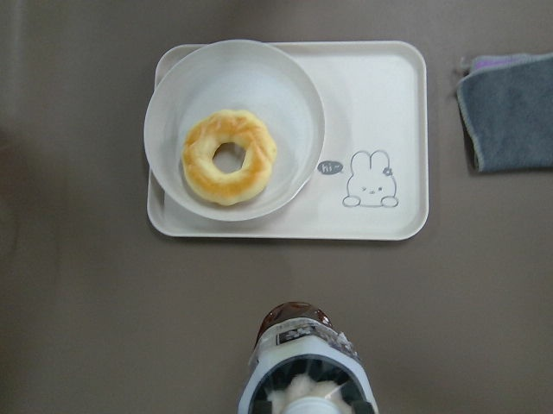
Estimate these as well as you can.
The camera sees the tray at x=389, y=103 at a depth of 45.0 cm.
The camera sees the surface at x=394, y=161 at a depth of 44.3 cm.
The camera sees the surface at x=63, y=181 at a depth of 46.8 cm.
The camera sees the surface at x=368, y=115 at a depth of 45.1 cm.
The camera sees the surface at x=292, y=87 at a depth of 45.2 cm.
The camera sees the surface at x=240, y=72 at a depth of 46.1 cm.
